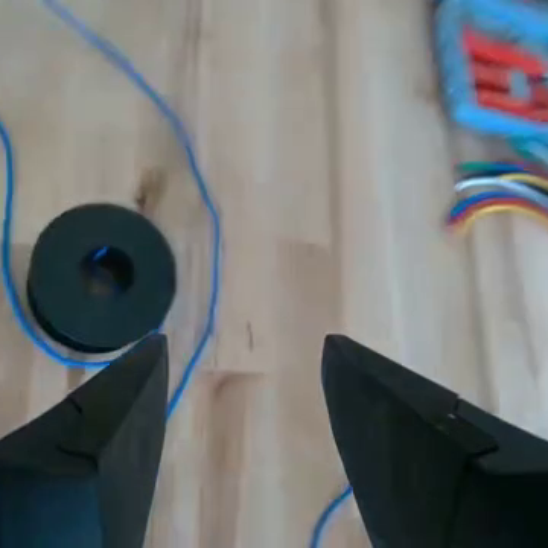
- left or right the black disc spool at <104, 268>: left
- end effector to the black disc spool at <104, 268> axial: 12cm
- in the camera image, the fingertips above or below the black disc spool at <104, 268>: below
